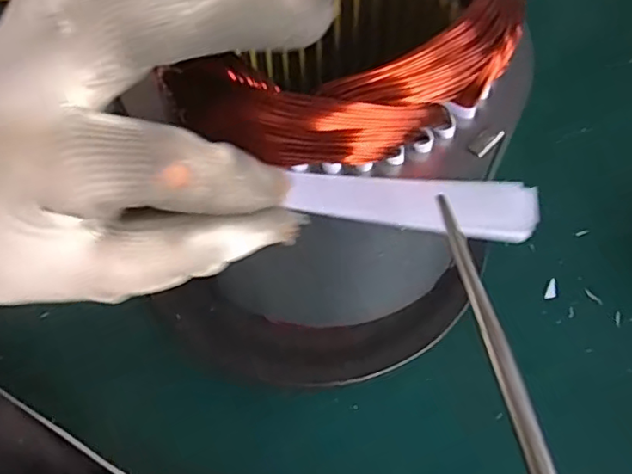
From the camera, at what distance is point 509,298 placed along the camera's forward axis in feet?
1.090

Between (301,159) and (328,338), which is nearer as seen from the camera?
(301,159)

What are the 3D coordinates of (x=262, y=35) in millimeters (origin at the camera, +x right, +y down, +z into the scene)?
(-14, -51, 153)

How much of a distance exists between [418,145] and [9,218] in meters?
0.125

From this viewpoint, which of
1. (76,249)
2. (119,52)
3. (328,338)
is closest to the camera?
(119,52)

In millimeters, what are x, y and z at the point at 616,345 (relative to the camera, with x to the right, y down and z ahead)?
(162, 58, 319)

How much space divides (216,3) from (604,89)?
1.124 ft

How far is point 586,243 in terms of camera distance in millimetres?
347

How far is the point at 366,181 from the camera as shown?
0.194 meters

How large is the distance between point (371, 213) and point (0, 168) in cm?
10.4

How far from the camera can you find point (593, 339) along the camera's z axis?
12.63 inches

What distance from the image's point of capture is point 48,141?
0.149 meters

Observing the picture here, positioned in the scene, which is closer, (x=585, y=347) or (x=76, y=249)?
(x=76, y=249)

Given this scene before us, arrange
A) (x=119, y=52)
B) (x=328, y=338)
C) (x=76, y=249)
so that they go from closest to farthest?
(x=119, y=52) → (x=76, y=249) → (x=328, y=338)

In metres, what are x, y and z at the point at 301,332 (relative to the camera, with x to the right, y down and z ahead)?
(-0.008, 0.049, 0.309)

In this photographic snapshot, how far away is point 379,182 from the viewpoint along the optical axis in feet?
0.636

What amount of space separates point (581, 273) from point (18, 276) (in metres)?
0.289

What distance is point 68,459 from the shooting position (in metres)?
0.465

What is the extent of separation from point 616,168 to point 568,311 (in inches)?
4.28

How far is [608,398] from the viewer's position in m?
0.311

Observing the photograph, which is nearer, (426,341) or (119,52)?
(119,52)

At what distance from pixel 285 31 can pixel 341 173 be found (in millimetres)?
56

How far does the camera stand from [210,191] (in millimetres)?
164
